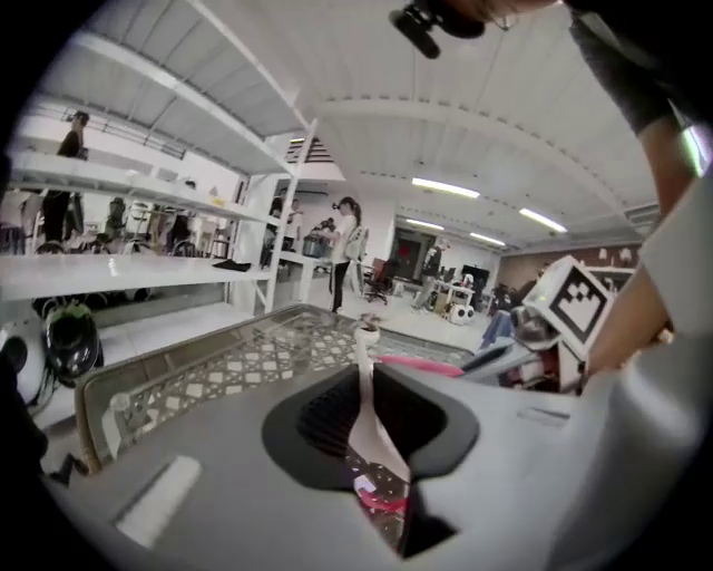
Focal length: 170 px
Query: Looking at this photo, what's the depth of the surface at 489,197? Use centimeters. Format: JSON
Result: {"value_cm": 288.7}
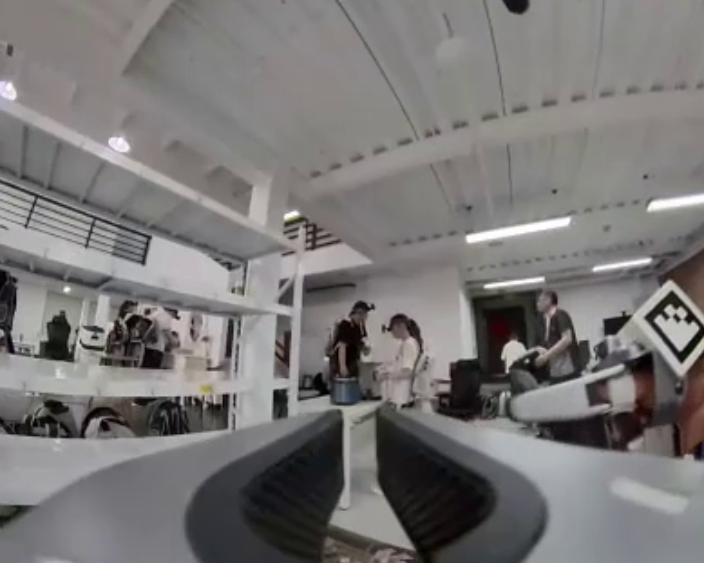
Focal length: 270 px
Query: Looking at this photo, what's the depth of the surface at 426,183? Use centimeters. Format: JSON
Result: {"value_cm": 274.5}
